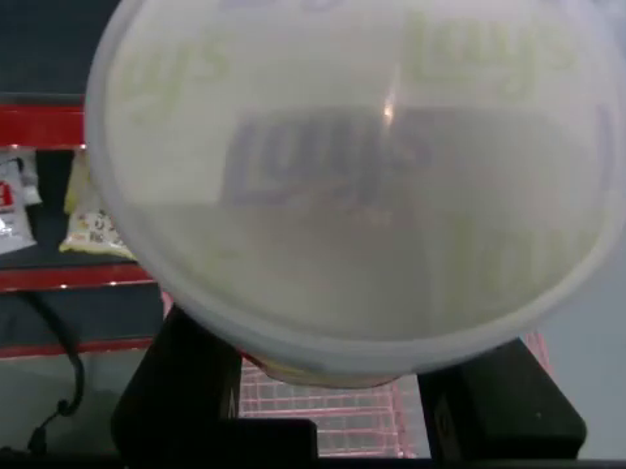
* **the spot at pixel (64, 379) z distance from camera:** 1.018m
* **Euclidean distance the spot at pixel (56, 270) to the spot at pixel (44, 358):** 0.468m
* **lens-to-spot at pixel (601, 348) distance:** 1.385m
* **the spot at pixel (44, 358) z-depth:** 1.021m
